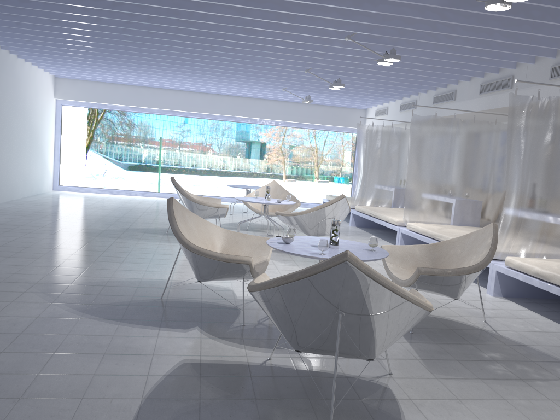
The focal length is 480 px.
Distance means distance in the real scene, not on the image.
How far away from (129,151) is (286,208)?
649cm

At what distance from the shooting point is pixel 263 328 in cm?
313

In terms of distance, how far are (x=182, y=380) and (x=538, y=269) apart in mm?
3032

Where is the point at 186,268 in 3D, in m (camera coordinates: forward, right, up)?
(4.59, -0.89, -0.55)

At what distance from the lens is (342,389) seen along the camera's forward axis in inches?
93.3

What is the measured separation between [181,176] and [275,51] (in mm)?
7139

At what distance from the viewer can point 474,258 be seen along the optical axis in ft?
11.5

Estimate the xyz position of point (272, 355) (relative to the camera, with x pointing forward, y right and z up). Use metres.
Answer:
(2.65, -0.04, -0.79)

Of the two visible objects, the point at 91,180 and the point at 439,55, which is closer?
the point at 439,55

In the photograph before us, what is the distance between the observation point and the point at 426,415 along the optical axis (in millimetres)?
2190

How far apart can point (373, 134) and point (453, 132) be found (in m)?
2.25

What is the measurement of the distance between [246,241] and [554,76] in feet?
13.1

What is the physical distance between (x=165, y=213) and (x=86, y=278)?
14.9ft

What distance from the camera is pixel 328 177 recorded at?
1342 cm

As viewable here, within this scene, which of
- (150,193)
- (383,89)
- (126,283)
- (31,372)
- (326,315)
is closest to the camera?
(326,315)

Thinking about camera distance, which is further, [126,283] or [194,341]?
[126,283]

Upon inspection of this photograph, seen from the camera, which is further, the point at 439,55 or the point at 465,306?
the point at 439,55

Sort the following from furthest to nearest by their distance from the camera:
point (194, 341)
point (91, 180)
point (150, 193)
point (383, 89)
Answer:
1. point (91, 180)
2. point (150, 193)
3. point (383, 89)
4. point (194, 341)

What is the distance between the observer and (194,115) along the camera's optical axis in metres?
11.1

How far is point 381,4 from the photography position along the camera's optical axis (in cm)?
427

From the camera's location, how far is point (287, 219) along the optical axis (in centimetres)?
578

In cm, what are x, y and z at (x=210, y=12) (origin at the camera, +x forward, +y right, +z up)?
(472, -68, 193)

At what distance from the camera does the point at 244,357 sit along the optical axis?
2.65 metres
